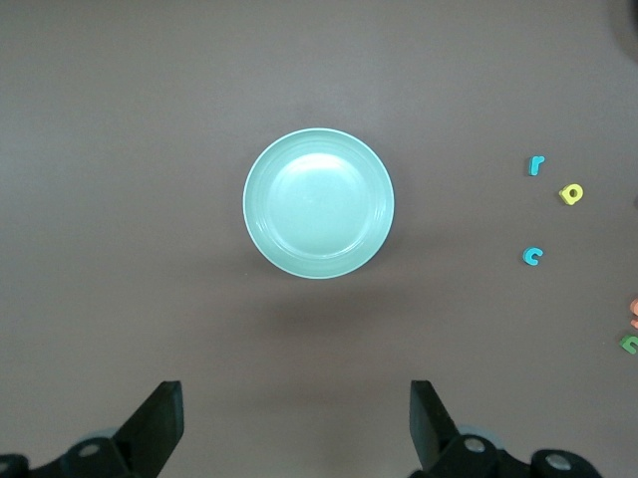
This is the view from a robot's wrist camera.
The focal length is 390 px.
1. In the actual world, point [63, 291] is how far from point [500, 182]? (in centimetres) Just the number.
63.7
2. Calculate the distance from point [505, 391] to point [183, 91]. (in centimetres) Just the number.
62.7
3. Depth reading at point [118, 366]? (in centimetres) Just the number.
57.7
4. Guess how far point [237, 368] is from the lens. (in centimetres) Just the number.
57.4
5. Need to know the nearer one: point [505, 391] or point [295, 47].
point [295, 47]
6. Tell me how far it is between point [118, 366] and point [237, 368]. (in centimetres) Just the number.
18.1
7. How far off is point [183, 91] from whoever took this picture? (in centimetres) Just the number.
50.3
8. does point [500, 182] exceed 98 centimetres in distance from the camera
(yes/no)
No
